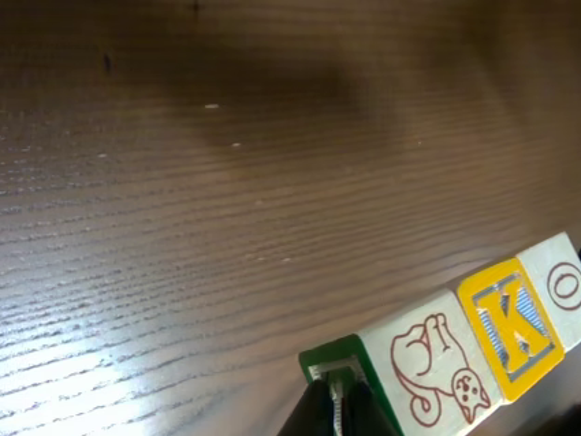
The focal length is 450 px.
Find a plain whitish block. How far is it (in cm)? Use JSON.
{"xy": [550, 260], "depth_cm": 11.5}
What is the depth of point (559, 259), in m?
0.12
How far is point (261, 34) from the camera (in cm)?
17.6
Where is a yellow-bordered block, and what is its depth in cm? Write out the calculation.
Position in the image: (502, 305)
Edge pixels: (485, 270), (538, 381)
Size in the image = sqrt((538 - 485)**2 + (381 - 270)**2) = 123 px
Real size ~ 2.8 cm
Distance from the camera = focal length * real size / size in the image = 450 * 2.8 / 123 = 10.2 cm
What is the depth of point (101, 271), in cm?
16.1
